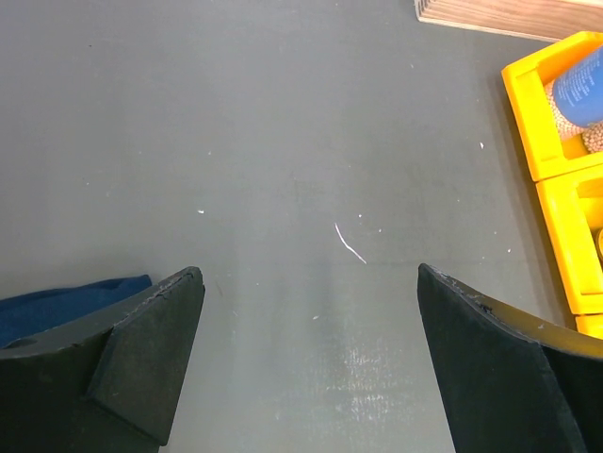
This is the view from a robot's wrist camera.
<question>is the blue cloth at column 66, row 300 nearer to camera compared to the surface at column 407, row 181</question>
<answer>yes</answer>
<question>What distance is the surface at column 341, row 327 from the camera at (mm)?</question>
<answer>286 mm</answer>
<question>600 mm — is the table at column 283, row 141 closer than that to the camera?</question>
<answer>yes</answer>
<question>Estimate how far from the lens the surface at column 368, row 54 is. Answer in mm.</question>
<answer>360 mm</answer>
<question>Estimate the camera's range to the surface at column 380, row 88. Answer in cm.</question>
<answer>35.2 cm</answer>
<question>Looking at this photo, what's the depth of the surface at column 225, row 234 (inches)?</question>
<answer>11.1 in</answer>
